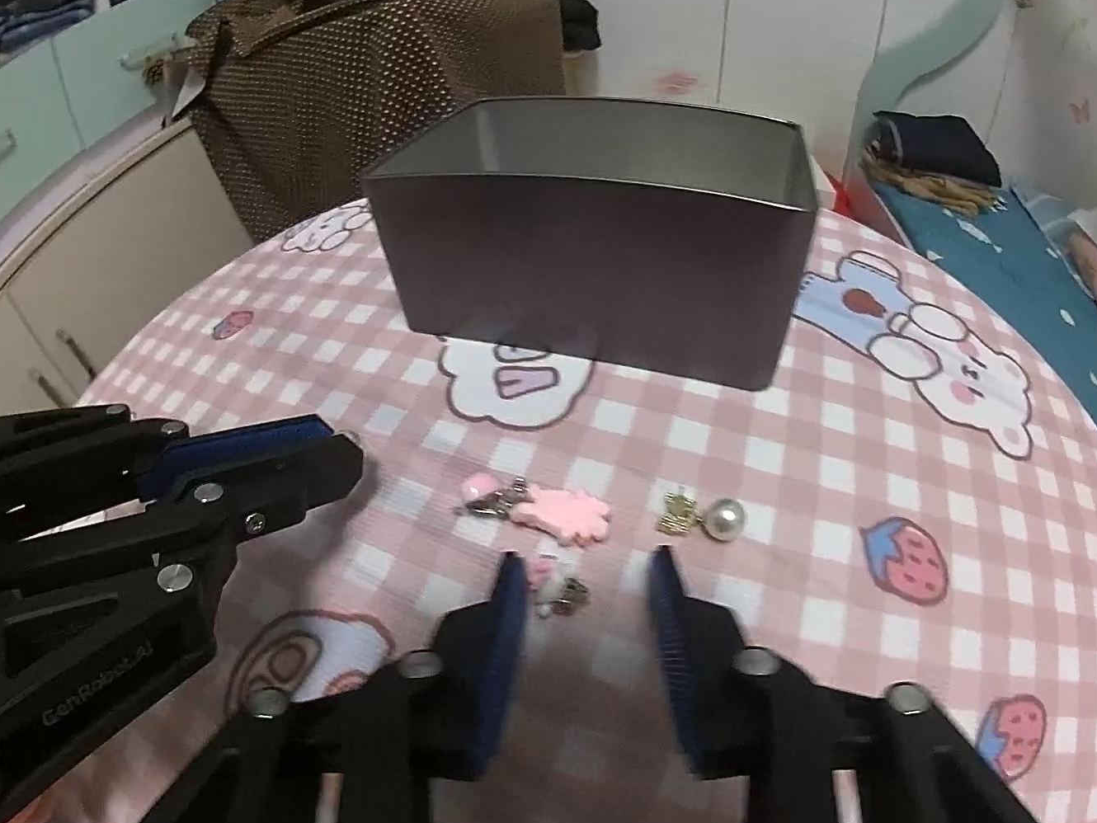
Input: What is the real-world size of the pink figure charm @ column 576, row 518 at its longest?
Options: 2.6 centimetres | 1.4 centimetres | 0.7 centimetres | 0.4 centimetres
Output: 2.6 centimetres
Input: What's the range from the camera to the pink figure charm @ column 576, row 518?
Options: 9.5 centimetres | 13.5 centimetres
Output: 13.5 centimetres
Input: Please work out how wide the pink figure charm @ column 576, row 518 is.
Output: 1.4 centimetres.
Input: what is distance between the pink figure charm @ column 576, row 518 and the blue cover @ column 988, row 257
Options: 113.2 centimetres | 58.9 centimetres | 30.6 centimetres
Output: 113.2 centimetres
